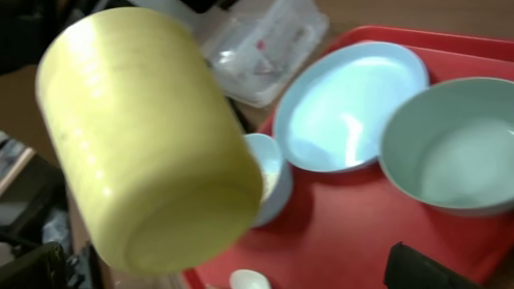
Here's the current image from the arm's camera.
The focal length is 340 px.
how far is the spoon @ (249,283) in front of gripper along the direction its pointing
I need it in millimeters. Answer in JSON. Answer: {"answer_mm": 187}
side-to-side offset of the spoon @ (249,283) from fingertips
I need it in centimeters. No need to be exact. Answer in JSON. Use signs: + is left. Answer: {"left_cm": -2}
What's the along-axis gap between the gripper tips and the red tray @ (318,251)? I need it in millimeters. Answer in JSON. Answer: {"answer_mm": 188}
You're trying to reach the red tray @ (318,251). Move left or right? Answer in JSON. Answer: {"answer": "right"}
